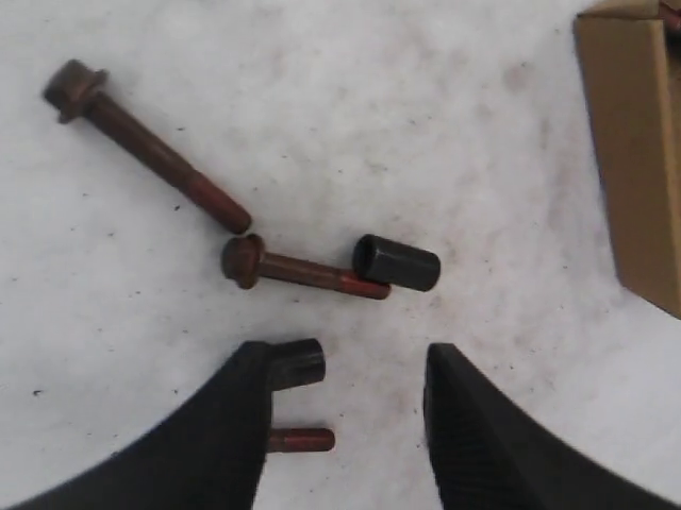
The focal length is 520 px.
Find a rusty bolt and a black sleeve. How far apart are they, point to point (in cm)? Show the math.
Rusty bolt: pixel (299, 269), depth ~ 19.9 cm
Black sleeve: pixel (396, 262), depth ~ 21.0 cm
Difference across the image ~ 3.8 cm
Depth difference = 21.0 - 19.9 = 1.1 cm
Straight-line distance = sqrt(difference across the image**2 + depth difference**2) = sqrt(3.8**2 + 1.1**2) = 4.0 cm
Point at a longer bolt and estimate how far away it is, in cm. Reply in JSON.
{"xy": [144, 149], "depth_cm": 16.4}
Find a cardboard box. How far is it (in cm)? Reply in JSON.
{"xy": [638, 159], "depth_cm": 23.2}
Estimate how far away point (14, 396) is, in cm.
18.1
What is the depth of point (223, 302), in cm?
20.1
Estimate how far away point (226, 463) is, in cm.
8.4
